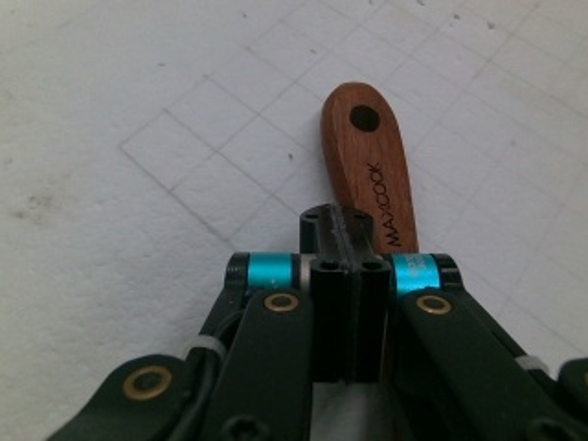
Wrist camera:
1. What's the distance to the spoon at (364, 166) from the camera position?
about 0.100 meters
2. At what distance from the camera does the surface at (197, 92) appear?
about 0.136 meters
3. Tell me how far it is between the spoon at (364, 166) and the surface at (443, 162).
about 0.043 meters
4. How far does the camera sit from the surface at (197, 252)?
about 0.111 meters
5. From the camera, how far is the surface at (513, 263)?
about 0.115 meters
